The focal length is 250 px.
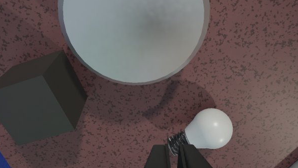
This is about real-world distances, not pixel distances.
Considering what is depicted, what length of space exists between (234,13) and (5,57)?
167 mm

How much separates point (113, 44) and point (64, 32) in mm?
28

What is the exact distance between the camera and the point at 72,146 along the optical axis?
0.741 ft

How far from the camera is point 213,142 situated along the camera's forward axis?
0.607 feet

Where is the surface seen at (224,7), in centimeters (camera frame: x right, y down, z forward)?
(5.1, -5.1, 16.9)

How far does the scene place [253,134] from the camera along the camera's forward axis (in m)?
0.22

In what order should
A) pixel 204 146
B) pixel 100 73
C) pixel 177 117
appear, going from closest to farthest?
pixel 100 73
pixel 204 146
pixel 177 117

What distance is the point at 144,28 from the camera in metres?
0.14

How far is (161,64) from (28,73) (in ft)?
0.27

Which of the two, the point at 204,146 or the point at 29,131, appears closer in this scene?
the point at 29,131

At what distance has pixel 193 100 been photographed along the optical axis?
204mm

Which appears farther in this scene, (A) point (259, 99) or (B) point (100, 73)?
(A) point (259, 99)

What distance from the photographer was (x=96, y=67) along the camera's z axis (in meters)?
0.15

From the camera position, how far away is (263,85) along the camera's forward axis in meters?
0.20

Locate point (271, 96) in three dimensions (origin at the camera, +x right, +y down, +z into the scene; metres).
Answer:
(0.099, 0.010, 0.203)

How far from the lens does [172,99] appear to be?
0.668 ft

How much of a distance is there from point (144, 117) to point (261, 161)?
0.12m
